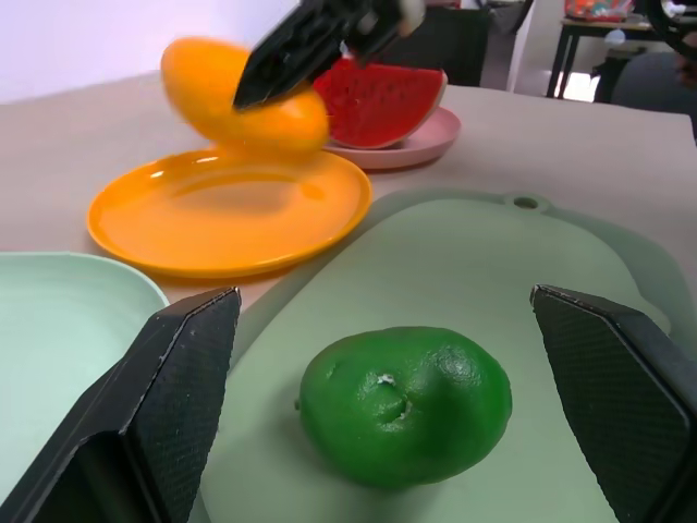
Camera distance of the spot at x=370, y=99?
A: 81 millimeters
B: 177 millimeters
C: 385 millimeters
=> C
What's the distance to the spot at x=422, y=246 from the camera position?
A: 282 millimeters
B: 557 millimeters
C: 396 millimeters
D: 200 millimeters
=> A
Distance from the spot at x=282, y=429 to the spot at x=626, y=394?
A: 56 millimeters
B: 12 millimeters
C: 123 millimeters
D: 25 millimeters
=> C
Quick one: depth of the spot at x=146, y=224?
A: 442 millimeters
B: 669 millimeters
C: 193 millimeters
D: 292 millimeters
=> D
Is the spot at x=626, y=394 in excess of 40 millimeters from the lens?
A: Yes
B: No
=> A
